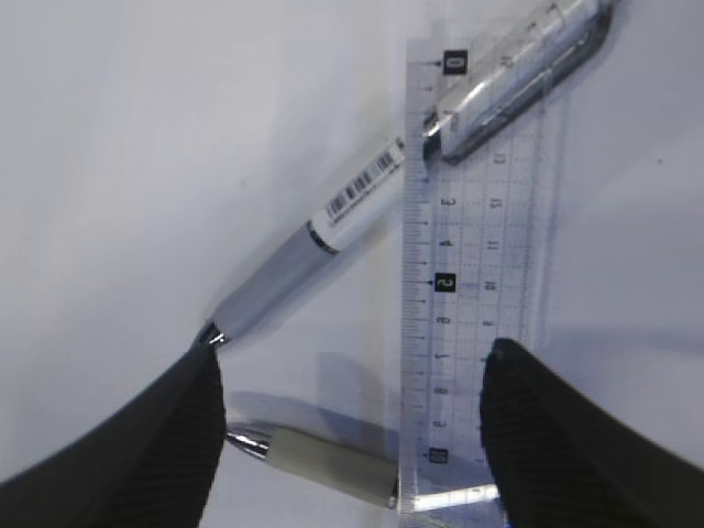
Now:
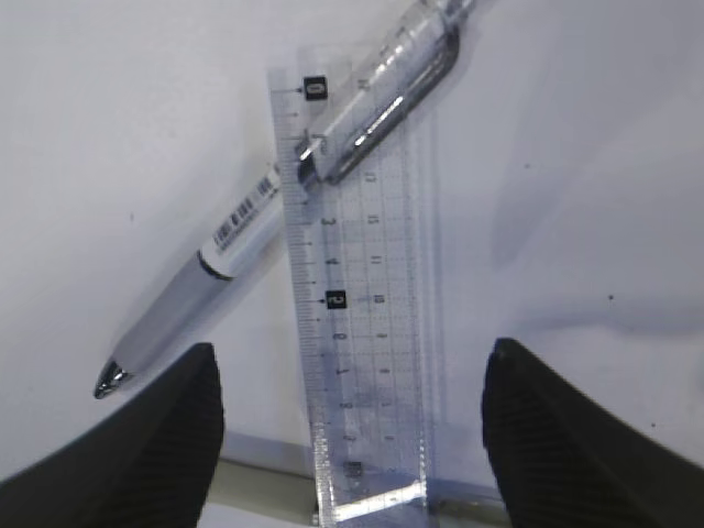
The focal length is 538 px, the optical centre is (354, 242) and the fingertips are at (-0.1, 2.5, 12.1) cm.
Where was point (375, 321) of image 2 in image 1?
[483, 307]
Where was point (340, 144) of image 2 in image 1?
[471, 122]
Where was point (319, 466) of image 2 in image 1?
[404, 451]
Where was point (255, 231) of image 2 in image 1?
[370, 206]
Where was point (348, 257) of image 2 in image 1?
[463, 240]
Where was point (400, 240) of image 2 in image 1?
[522, 227]
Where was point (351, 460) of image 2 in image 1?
[438, 447]
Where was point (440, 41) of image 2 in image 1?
[592, 21]
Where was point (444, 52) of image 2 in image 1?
[593, 32]
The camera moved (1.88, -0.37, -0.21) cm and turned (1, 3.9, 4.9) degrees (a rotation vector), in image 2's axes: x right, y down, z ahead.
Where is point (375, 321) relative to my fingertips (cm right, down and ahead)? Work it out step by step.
In image 1: (483, 307)
Lens distortion: small
Without the rotation = (483, 307) rotated by (-1, -3.9, -4.9) degrees = (450, 306)
Shift in x = 450 - 375 = 75 px
Pixels from centre = 450 - 354 = 96 px
Depth = (focal length × move right - pixels from centre × move ahead) / shift = (538 × 1.88 - 96 × (-0.21)) / 75 = (1011.44 - (-20.16)) / 75 = 1031.6 / 75 = 13.8 cm
Right of the camera = (x - centre x) × depth / focal length = (375 - 354) × 13.8 / 538 = 0.5 cm
Down from the camera = (y - centre y) × depth / focal length = (321 - 242) × 13.8 / 538 = 2.0 cm
Offset = (right, down, depth) - fingertips = (0.5, 2.0, 13.8) - (-0.1, 2.5, 12.1) = (0.6, -0.5, 1.7) cm
If I closed now, would that point be between the fingertips? no
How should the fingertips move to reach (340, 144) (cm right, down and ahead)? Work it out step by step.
In image 1: (471, 122)
Lens distortion: small
Without the rotation = (471, 122) rotated by (-1, -3.9, -4.9) degrees = (423, 125)
Shift in x = 423 - 340 = 83 px
Pixels from centre = 423 - 354 = 69 px
Depth = (focal length × move right - pixels from centre × move ahead) / shift = (538 × 1.88 - 69 × (-0.21)) / 83 = (1011.44 - (-14.49)) / 83 = 1025.93 / 83 = 12.4 cm
Right of the camera = (x - centre x) × depth / focal length = (340 - 354) × 12.4 / 538 = -0.3 cm
Down from the camera = (y - centre y) × depth / focal length = (144 - 242) × 12.4 / 538 = -2.3 cm
Offset = (right, down, depth) - fingertips = (-0.3, -2.3, 12.4) - (-0.1, 2.5, 12.1) = (-0.2, -4.8, 0.3) cm
If I closed now, would that point be between the fingertips? no
